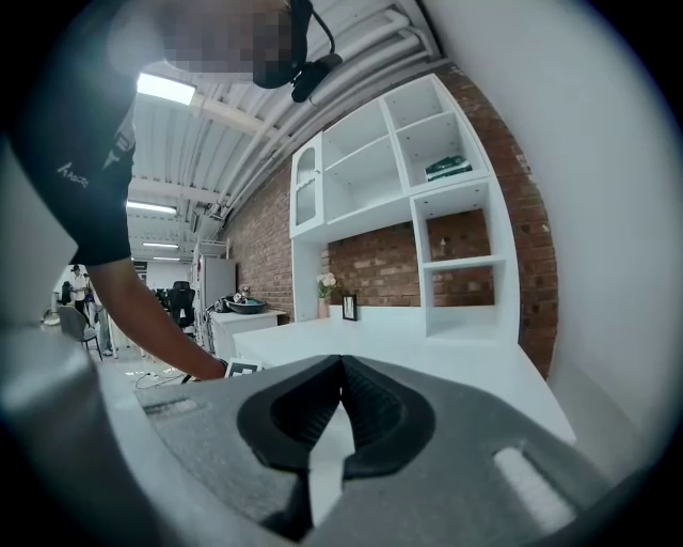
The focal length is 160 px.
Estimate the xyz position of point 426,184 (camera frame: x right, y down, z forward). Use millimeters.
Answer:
(296, -311, 490)

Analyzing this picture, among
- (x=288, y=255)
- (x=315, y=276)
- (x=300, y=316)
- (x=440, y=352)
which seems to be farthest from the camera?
(x=288, y=255)

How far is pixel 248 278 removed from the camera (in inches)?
89.08

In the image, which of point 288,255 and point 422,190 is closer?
point 422,190

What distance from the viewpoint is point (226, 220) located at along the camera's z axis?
3.257m

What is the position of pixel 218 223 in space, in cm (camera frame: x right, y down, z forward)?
(-305.5, -119.6, 331.7)

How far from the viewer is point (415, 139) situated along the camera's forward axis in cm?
58.0

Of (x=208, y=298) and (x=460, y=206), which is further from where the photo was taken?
(x=208, y=298)

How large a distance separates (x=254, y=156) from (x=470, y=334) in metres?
2.890

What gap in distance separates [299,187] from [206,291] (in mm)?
2321

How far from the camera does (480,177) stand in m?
0.375

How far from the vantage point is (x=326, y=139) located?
0.863m

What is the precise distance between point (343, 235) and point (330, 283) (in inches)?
12.30

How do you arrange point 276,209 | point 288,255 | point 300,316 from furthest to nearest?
point 276,209 > point 288,255 > point 300,316

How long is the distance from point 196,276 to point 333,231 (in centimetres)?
301.8

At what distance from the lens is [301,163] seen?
37.79 inches

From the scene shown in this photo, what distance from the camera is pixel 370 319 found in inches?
34.98

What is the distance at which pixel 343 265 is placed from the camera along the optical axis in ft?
3.692

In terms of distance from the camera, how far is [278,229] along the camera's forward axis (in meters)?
1.734

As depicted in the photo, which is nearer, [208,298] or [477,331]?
[477,331]

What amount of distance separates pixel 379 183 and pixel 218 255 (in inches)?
157.94

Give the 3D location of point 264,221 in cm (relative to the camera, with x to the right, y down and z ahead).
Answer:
(-104.2, -67.6, 197.9)

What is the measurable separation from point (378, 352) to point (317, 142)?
3.837ft
